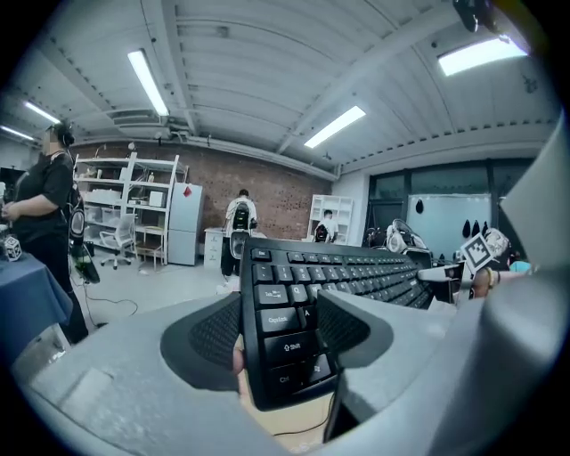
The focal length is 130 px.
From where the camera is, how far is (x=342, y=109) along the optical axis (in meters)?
1.55

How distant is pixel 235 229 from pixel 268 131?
6.850 ft

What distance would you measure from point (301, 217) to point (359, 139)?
231.7 cm

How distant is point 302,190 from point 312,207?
21.84 inches

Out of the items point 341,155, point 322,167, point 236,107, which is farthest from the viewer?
point 322,167

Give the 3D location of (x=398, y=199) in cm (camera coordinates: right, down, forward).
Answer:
(251.9, -56.7, 232.6)

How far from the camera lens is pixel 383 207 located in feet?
8.83

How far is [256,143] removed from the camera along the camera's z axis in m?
2.97

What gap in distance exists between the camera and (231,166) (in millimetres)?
2864

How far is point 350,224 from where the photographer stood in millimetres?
3111

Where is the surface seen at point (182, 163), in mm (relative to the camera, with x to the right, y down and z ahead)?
(-2223, -1392, 2457)

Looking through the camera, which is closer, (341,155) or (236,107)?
(236,107)

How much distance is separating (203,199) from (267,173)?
1.63 meters

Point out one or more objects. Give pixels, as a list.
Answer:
- keyboard (283, 325)

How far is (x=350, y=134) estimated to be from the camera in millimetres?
2063

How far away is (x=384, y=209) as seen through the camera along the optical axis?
2.67m

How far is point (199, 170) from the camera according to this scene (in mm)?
2618

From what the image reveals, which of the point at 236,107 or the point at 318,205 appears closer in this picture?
the point at 236,107
